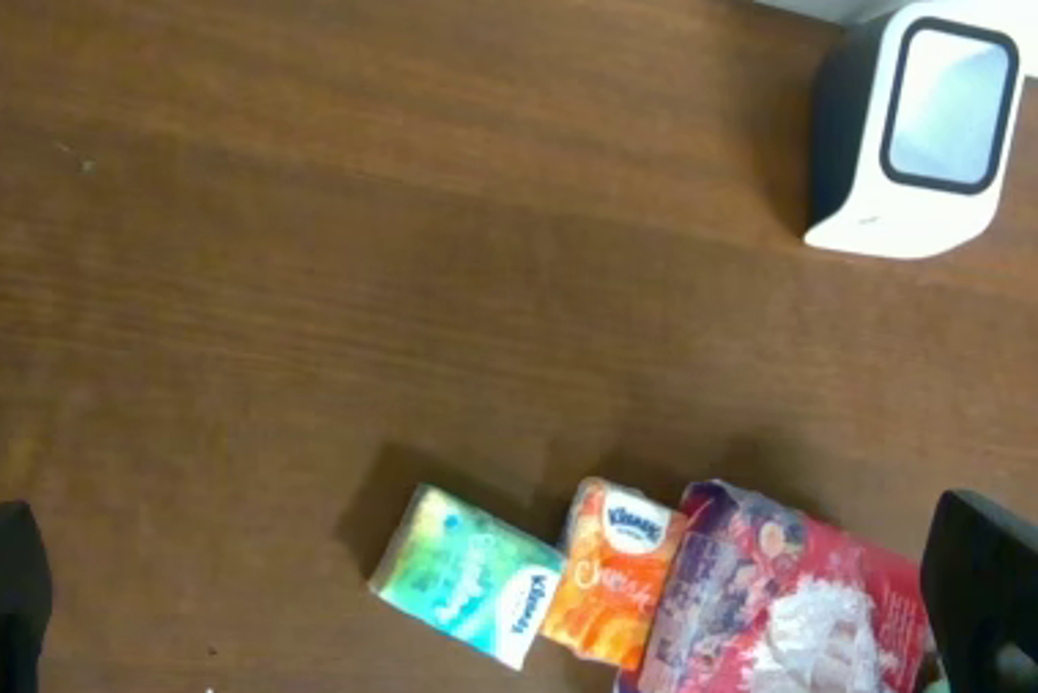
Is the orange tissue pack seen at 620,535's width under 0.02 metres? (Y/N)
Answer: N
